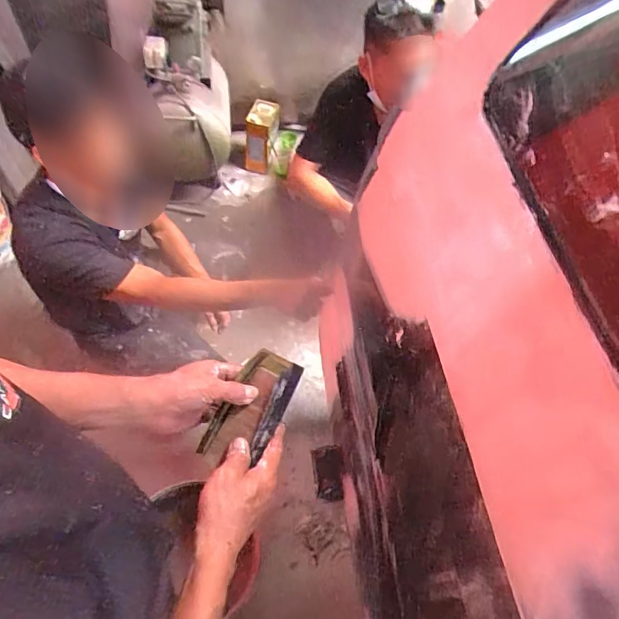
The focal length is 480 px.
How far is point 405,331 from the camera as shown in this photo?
0.576 metres

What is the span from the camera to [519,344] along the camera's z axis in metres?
0.401

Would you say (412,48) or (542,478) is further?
(412,48)

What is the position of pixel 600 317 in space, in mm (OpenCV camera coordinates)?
(210, 6, 347)

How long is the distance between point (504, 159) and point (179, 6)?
4.431 ft

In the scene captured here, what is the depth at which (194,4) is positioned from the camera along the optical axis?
1.402 meters

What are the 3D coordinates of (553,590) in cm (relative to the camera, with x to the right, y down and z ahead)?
(17.4, 20.1, 34.2)

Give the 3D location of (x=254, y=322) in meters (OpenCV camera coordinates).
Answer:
(-0.196, 0.047, 1.713)

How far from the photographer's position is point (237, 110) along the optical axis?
7.143ft

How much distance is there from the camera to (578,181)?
38.7 cm

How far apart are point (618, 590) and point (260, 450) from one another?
346 mm

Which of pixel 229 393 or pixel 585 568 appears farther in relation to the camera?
pixel 229 393

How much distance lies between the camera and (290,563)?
1.327 m

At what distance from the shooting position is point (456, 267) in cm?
47.3

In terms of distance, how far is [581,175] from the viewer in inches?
15.12

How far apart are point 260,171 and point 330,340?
131.8cm

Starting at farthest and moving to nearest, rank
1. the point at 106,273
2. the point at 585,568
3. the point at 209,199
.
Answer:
the point at 209,199 → the point at 106,273 → the point at 585,568

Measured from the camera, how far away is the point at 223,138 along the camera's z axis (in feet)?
5.495

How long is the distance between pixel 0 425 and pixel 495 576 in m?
0.403

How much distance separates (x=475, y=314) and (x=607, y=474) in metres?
0.177

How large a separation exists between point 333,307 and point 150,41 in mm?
1093

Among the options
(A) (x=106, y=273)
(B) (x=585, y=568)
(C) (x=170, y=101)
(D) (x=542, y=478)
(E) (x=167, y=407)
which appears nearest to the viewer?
(B) (x=585, y=568)

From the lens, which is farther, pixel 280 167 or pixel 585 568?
pixel 280 167
